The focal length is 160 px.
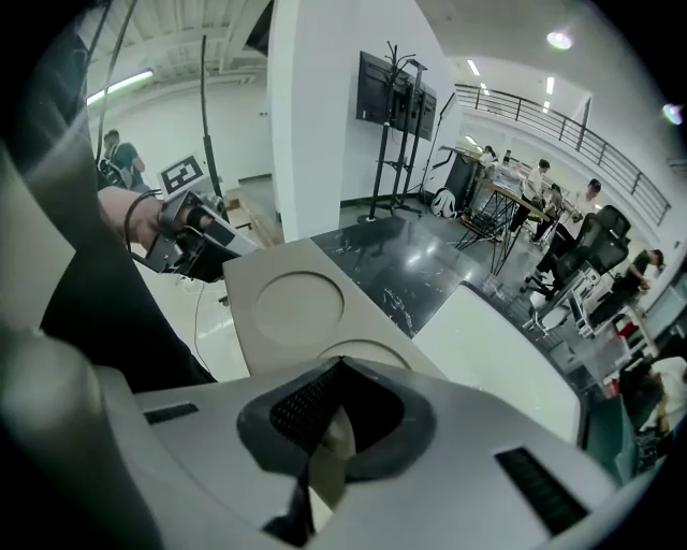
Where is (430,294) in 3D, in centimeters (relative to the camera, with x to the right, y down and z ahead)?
(15.4, 3.0, 26.2)

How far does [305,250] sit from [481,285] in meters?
0.372

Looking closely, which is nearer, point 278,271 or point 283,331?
point 283,331

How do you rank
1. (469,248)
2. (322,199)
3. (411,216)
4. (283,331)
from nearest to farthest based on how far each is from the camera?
(283,331) → (322,199) → (469,248) → (411,216)

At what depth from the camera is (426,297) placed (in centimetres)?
25.6

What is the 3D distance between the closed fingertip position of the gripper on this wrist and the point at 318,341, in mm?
21

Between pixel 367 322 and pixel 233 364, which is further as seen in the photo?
pixel 233 364

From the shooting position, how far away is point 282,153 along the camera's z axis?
0.541 metres

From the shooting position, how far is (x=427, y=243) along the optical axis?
39.0 cm

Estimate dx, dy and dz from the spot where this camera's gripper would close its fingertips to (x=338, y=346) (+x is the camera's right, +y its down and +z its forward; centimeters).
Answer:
(0.4, 0.1, 1.4)

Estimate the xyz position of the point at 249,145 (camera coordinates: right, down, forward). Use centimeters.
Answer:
(-193.2, -273.7, 251.3)

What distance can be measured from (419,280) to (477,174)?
324.3cm

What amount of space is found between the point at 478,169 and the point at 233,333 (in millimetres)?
3891

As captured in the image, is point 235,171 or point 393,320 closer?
point 393,320

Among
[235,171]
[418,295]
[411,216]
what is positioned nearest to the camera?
[418,295]

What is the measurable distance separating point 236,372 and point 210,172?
1212mm

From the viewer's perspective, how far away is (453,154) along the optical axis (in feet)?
6.145

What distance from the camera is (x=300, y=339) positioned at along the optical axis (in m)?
0.122

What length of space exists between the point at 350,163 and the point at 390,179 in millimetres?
781

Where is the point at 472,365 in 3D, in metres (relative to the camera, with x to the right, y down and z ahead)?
(0.198, 0.134, 0.189)

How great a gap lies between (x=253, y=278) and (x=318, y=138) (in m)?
0.641

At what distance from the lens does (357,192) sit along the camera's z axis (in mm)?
2047

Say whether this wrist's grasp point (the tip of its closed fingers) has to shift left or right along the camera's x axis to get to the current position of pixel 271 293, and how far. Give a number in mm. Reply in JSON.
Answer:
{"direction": "left", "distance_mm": 64}

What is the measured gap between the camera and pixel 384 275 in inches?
11.19

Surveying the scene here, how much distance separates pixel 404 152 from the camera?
4.638 ft

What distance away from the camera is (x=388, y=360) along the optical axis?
11.5 centimetres

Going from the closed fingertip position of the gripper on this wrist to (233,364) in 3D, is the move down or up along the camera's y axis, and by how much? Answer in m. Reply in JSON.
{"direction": "down", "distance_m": 0.544}
